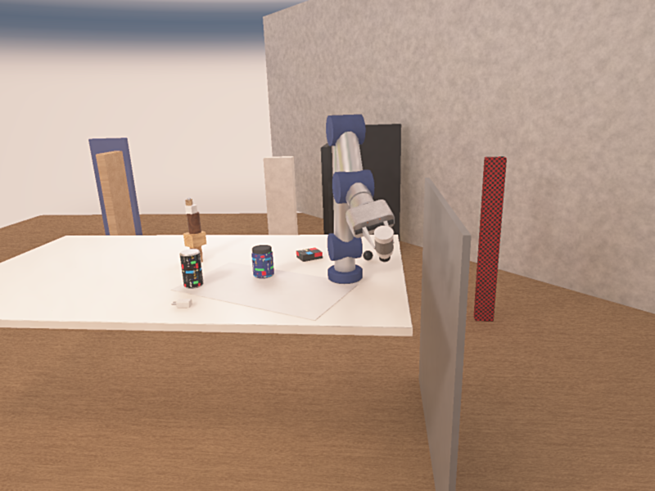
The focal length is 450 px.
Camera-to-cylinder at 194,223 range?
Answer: 1.78 m
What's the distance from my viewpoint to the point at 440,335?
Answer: 1.50 m
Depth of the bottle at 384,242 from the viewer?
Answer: 1.11 m
